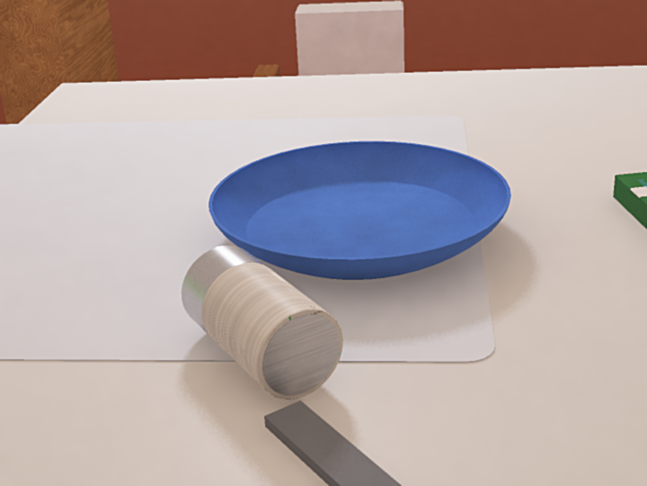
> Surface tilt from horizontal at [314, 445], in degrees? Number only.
0
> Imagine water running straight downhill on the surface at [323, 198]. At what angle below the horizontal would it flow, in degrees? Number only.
0
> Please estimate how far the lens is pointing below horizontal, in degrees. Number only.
26
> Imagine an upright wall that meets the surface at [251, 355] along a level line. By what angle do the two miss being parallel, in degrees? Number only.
12
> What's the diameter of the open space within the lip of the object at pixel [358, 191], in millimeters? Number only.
132
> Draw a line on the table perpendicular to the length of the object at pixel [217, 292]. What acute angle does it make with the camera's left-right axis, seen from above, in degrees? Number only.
30
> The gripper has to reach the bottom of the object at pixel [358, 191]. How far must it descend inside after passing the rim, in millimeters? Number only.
16
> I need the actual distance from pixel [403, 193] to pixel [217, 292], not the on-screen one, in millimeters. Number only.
157
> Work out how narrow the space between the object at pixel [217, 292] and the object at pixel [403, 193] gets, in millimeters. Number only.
12
